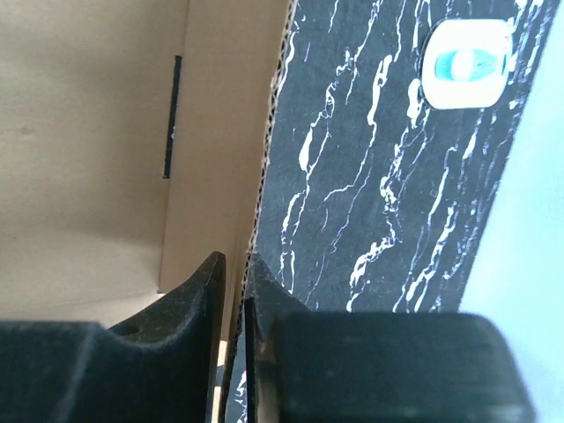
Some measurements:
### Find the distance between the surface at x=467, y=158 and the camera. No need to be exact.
42 cm

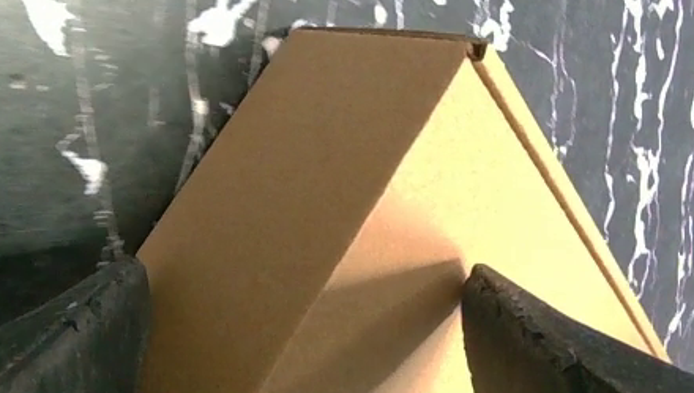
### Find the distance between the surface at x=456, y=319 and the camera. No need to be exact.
15 cm

